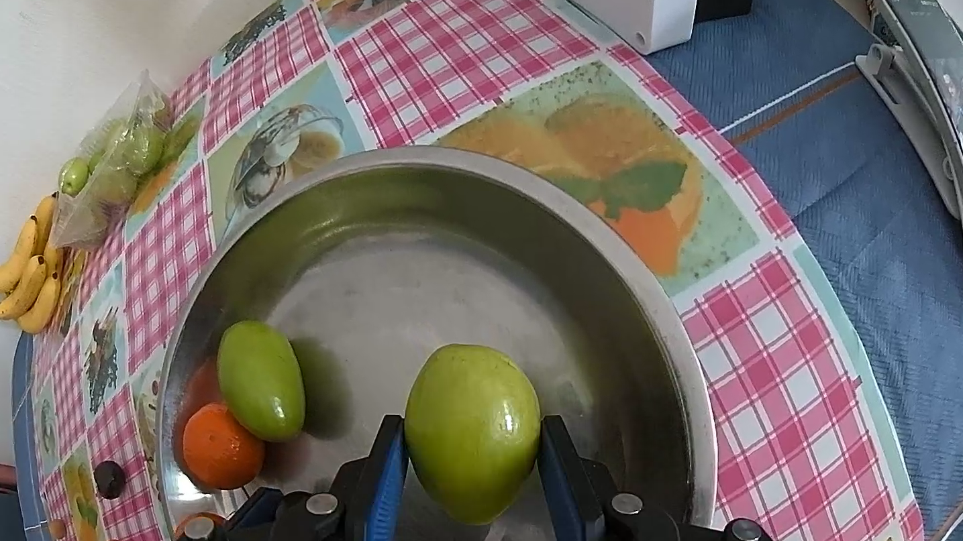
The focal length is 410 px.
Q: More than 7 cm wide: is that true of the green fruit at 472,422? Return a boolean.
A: false
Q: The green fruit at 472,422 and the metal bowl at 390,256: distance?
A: Roughly 9.2 cm in a straight line.
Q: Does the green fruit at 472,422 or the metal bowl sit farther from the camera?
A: The metal bowl is farther.
